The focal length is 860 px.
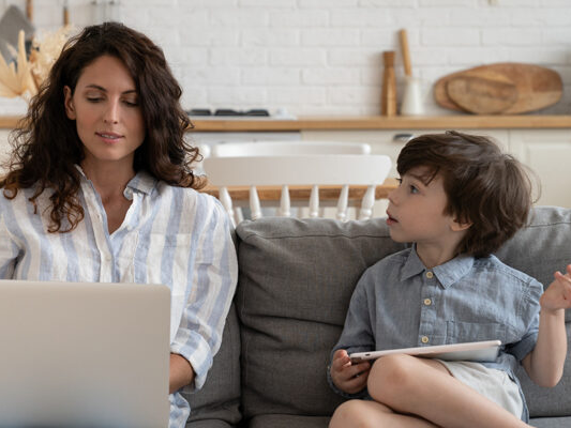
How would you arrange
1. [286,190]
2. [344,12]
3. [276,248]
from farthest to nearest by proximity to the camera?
[344,12], [286,190], [276,248]

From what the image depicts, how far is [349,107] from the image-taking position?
14.9ft

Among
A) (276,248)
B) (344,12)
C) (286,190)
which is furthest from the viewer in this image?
(344,12)

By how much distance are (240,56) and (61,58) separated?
279 centimetres

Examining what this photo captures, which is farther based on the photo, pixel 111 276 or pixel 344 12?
pixel 344 12

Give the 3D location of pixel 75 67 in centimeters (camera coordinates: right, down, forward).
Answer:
(-43, -30, 174)

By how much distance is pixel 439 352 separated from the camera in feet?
4.89

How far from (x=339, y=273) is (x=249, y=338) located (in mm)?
235

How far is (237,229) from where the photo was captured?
1.85 m

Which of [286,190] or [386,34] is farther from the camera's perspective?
[386,34]

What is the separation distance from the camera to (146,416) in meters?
1.26

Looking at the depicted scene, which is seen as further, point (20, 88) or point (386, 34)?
point (386, 34)

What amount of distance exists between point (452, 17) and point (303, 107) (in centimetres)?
90

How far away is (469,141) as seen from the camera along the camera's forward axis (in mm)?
1715

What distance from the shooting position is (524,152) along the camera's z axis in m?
4.03

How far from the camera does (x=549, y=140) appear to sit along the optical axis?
4.03m

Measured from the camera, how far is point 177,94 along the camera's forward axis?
1773 mm

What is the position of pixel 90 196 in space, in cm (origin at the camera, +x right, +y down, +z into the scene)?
(-39, -4, 172)

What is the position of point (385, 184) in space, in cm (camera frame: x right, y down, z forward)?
(32, -9, 275)

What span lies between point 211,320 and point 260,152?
1441mm

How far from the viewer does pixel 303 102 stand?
14.8ft

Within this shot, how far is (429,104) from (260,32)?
96 centimetres

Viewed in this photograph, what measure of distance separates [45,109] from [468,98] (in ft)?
10.2
